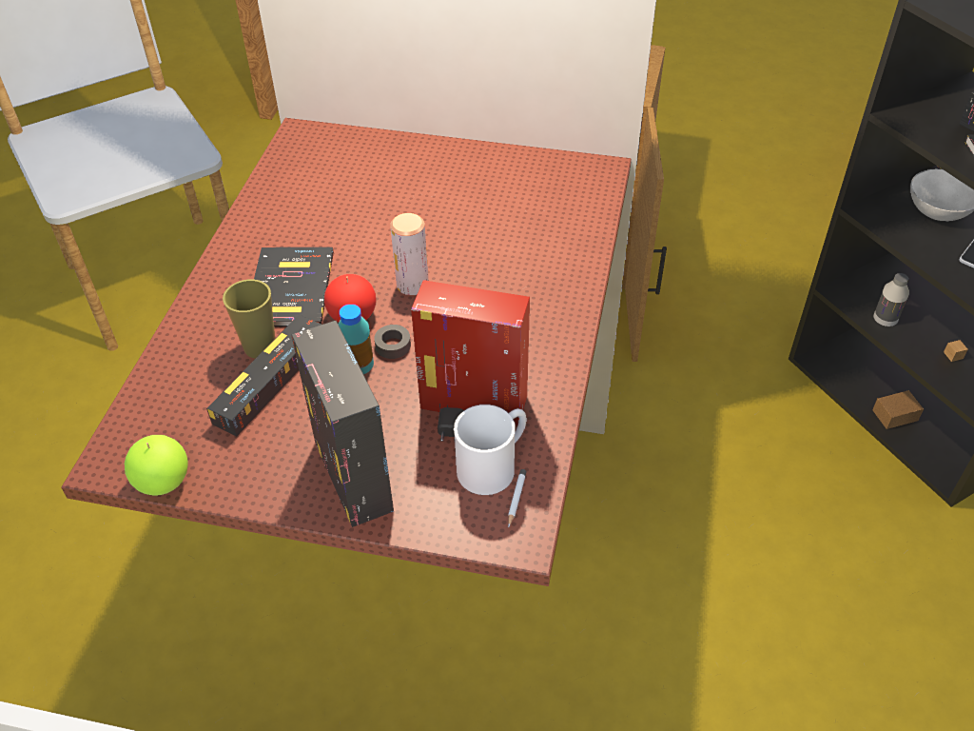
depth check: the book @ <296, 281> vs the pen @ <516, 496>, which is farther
book
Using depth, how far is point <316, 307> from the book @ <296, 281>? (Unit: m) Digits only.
0.07
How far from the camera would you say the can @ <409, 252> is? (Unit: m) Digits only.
1.57
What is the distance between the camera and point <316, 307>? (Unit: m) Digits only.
1.61
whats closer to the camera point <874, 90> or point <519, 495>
point <519, 495>
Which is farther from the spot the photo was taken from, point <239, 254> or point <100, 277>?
point <100, 277>
